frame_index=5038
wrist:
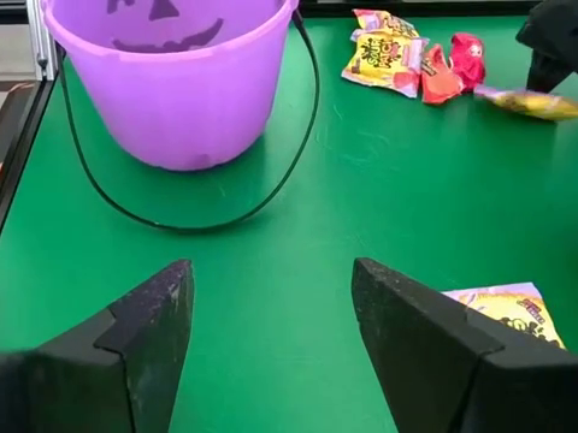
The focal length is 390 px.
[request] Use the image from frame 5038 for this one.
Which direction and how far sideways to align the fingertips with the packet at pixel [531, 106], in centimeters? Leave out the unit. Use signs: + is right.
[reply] 26.4
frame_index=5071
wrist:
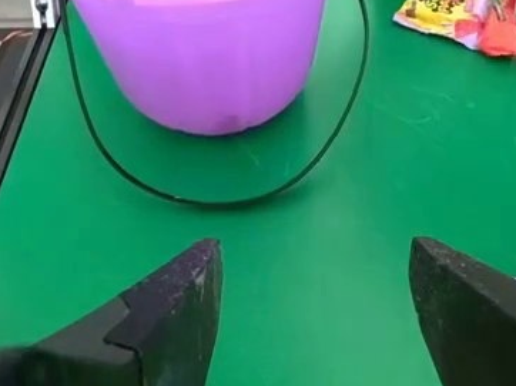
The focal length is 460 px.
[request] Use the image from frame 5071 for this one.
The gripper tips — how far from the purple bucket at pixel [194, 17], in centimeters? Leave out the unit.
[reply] 15.9
